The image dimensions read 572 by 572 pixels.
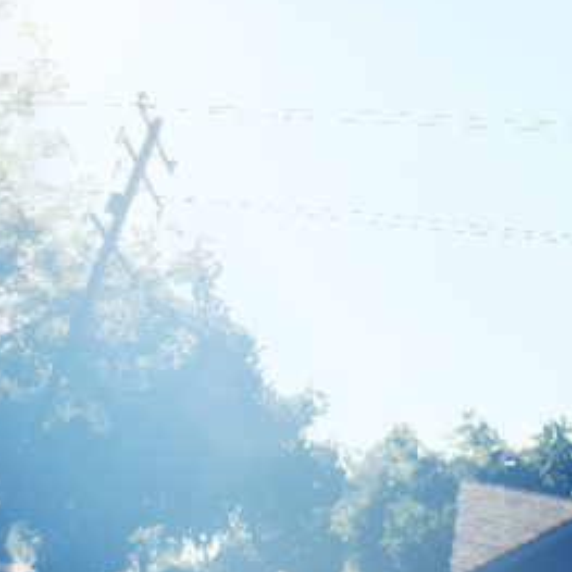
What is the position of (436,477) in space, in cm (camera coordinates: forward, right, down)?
(5798, 1175, 1589)

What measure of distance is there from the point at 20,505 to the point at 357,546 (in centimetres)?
2845

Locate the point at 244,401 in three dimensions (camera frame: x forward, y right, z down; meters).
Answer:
(51.84, -3.42, 8.91)

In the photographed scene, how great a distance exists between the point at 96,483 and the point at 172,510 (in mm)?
9904

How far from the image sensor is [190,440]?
152 feet

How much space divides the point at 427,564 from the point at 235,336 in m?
22.1

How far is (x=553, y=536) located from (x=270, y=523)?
36.9m

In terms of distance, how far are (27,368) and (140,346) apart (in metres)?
28.2

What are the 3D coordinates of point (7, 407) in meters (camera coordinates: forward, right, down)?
(44.20, -18.70, 8.32)

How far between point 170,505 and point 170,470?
2.56 m

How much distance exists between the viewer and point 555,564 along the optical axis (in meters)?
20.4

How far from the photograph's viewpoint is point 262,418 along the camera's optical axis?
54.2 m

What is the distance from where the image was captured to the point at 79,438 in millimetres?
44251

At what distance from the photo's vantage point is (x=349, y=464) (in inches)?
3135

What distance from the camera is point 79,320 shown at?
37.9 ft

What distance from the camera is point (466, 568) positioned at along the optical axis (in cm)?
2081

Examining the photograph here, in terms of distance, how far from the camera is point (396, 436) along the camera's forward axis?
64.6 m

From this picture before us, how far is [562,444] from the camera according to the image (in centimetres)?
6468
